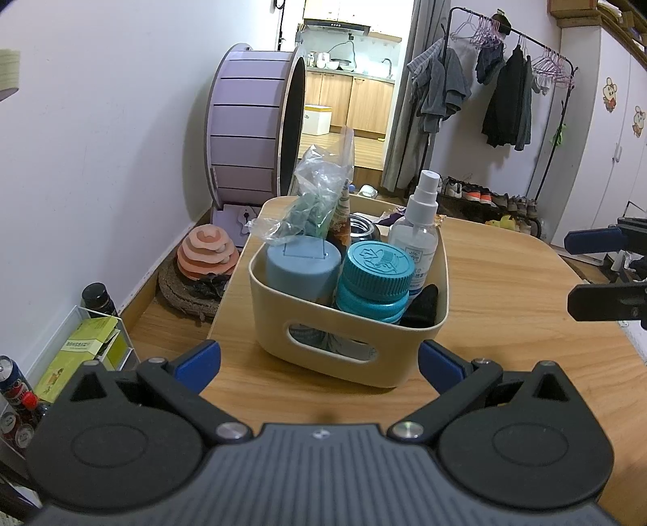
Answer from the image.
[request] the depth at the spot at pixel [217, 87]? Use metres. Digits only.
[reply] 0.878
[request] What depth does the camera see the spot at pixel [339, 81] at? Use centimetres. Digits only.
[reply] 294.2
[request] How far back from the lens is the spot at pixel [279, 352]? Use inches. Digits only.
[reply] 8.3
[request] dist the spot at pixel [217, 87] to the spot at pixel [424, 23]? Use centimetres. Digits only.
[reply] 149.4
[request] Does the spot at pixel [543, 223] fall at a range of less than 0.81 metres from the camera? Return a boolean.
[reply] false
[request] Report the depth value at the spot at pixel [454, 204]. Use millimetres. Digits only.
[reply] 2091
